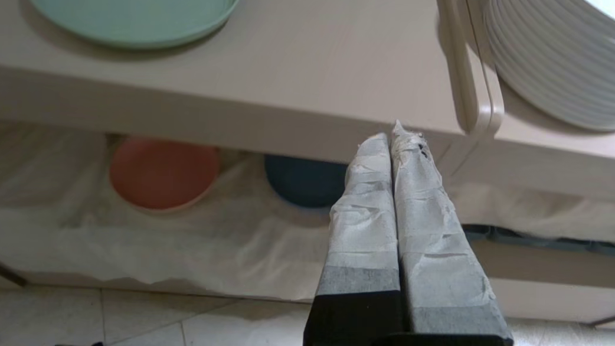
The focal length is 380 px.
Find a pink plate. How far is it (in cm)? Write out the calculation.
Location: (164, 171)
Edge pixels: (109, 169), (212, 182)
Span in the image = √((212 - 109)² + (182 - 169)²) = 104 px
True span ≈ 18.9 cm
Distance = focal length · true span / span in the image = 380 · 18.9 / 104 = 69.1 cm
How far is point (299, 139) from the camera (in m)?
0.399
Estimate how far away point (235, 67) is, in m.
0.366
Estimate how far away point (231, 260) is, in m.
0.740
